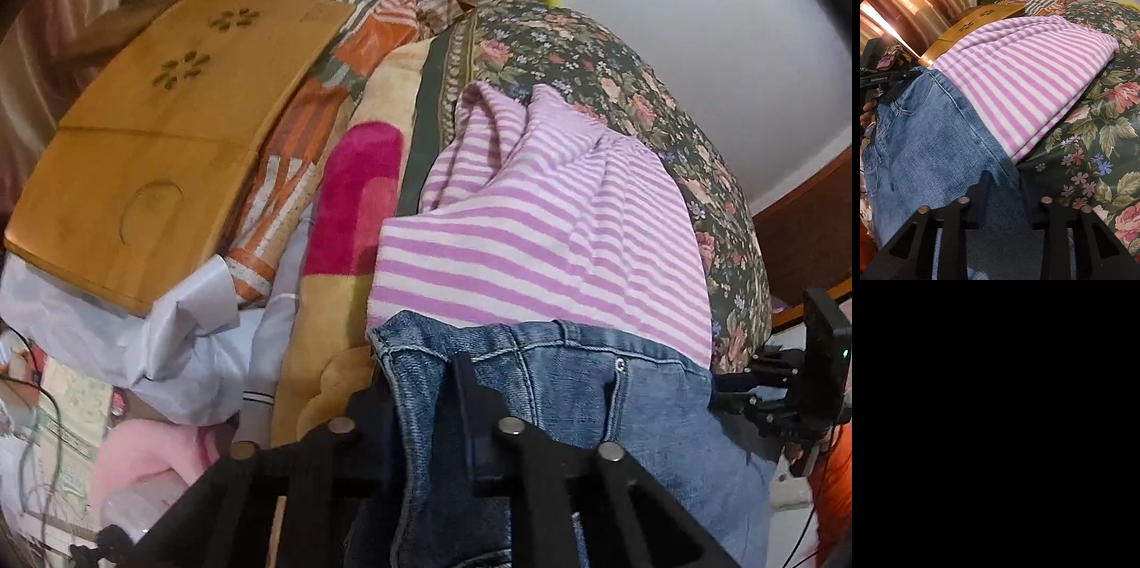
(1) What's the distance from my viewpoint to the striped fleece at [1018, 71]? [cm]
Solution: 12.8 cm
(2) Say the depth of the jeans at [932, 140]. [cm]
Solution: 13.1 cm
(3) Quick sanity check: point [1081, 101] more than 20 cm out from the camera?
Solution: no
